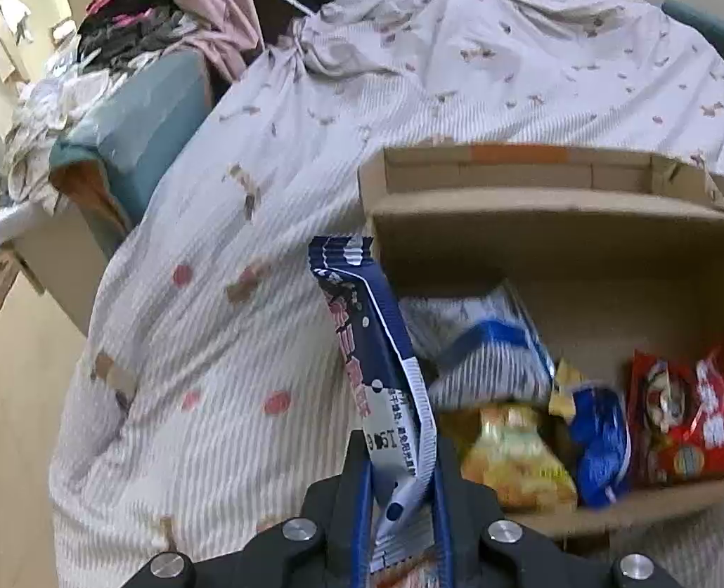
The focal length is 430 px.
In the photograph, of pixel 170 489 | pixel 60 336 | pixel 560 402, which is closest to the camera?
pixel 560 402

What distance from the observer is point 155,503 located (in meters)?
0.296

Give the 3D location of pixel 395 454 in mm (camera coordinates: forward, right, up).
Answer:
(94, 7, -37)

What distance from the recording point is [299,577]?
0.066 m

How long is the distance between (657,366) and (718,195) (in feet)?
0.510

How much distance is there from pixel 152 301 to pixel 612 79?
946 mm

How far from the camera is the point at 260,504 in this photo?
0.285 metres

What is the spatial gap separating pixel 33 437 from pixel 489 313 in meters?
1.412

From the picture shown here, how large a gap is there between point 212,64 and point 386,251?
694 mm

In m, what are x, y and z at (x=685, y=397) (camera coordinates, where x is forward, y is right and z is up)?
(0.238, 0.229, -0.068)

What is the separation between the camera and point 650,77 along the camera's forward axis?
66.4 cm

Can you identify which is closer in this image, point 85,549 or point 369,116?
point 85,549

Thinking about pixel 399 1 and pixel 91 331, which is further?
pixel 399 1

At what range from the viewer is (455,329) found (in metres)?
0.269

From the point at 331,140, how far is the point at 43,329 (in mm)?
1427

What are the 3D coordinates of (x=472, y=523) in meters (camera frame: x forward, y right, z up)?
(0.077, 0.022, -0.046)

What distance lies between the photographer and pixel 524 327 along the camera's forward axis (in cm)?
29.2

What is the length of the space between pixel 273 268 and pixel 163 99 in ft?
1.070

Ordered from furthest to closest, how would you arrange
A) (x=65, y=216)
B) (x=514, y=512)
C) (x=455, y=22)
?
(x=455, y=22) → (x=65, y=216) → (x=514, y=512)

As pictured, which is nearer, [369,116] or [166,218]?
[166,218]

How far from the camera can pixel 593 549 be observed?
0.713ft

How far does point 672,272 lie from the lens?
0.293 meters

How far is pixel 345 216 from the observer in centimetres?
44.8
